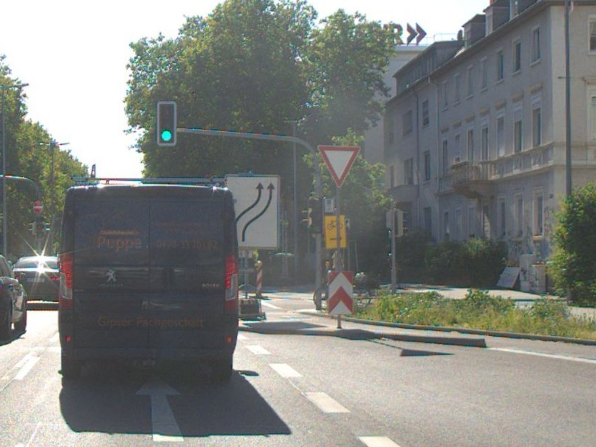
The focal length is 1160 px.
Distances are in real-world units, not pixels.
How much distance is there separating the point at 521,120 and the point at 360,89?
26.9 metres

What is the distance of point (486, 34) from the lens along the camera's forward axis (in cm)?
6310

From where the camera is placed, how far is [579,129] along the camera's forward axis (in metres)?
50.0

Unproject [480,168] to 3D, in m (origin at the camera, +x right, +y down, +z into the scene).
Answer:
(8.79, -2.56, 58.07)

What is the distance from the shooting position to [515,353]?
16.5 meters

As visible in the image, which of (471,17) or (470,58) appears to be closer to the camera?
(470,58)

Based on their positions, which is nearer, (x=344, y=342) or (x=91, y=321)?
(x=91, y=321)

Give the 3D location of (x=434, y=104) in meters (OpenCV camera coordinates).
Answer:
(7.86, -6.62, 69.29)

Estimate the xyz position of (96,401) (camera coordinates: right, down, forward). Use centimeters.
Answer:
(-201, 169, 1148)

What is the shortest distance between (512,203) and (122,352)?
44716 millimetres

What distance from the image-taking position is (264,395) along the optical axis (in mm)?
12409

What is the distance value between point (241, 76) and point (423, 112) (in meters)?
11.8

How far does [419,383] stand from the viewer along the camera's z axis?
43.8ft

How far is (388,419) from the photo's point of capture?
10.7 meters

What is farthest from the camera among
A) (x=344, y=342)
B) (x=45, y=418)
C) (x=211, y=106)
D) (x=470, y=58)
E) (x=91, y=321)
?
(x=211, y=106)

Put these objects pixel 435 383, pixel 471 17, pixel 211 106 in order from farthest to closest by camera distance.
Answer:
1. pixel 211 106
2. pixel 471 17
3. pixel 435 383

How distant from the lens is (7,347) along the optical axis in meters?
17.9

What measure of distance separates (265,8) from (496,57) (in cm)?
2633

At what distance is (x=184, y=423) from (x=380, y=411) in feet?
6.76

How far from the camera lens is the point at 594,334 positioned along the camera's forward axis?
1984 centimetres

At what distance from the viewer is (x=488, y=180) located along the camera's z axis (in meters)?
58.1

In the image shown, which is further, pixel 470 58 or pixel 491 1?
pixel 491 1

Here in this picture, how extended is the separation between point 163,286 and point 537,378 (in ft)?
14.4
